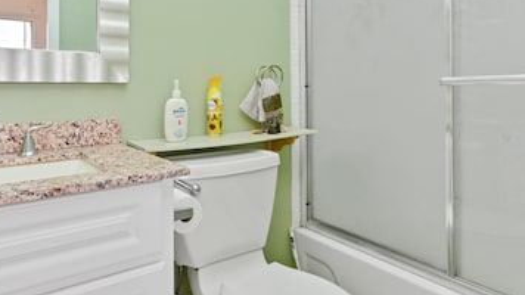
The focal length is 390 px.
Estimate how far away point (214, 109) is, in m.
1.530
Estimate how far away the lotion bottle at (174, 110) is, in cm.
139.7
